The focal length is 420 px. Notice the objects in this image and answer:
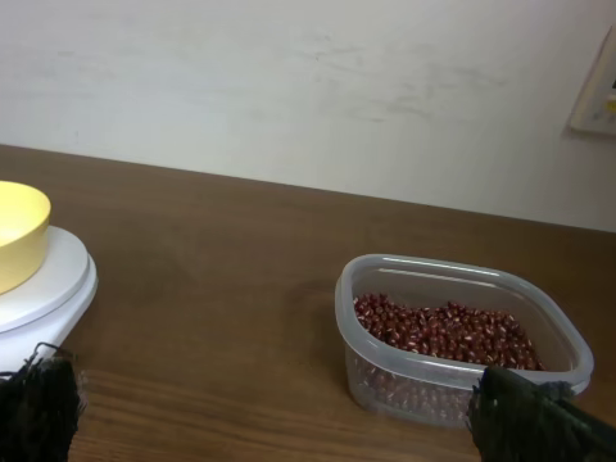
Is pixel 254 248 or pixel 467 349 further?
pixel 254 248

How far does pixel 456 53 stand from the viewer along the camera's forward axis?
0.53 meters

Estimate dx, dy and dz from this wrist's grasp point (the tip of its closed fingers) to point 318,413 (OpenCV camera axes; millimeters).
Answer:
(14, 92, 194)

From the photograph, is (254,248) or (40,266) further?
(254,248)

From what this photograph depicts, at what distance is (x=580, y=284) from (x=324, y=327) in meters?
0.33

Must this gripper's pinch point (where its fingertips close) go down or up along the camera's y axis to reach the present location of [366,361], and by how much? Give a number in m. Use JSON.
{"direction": "down", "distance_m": 0.048}

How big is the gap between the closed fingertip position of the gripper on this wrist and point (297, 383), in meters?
0.23

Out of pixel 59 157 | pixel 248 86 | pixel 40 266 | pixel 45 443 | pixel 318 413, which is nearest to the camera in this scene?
pixel 45 443

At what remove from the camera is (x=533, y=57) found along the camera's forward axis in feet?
1.72

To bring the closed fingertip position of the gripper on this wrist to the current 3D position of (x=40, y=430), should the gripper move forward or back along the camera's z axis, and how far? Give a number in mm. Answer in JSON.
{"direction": "back", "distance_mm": 17}

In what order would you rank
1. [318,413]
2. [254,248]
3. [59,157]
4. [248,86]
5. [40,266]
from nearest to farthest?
[318,413] < [40,266] < [254,248] < [248,86] < [59,157]

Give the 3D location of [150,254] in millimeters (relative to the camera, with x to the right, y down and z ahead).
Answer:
(-162, 25, 420)

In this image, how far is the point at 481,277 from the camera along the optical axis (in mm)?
340

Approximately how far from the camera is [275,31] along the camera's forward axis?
20.57 inches

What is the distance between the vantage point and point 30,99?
0.58 metres

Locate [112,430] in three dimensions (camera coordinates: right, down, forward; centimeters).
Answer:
(-12.3, 12.5, 25.2)

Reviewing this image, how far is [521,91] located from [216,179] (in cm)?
42.4

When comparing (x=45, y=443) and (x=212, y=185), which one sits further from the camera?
(x=212, y=185)

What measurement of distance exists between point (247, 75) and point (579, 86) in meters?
0.42

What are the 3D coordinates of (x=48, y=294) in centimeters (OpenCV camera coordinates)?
(-19.2, 4.7, 29.4)

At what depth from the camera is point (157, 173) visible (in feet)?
1.94

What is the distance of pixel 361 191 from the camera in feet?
2.06

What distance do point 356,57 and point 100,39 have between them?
0.34m

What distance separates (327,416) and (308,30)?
445 millimetres

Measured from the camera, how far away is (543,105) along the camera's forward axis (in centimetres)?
55.3

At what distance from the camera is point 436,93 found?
55.2cm

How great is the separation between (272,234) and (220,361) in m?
0.20
